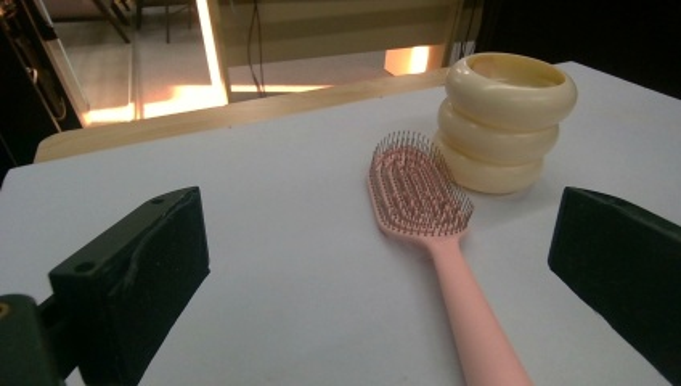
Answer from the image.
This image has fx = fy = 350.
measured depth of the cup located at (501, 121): 27.1 centimeters
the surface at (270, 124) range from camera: 40.5 centimeters
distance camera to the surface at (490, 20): 145.0 centimeters
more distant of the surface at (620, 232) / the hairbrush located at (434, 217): the hairbrush located at (434, 217)
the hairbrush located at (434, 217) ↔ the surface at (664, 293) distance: 20.4 centimeters
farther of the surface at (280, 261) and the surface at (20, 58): the surface at (20, 58)
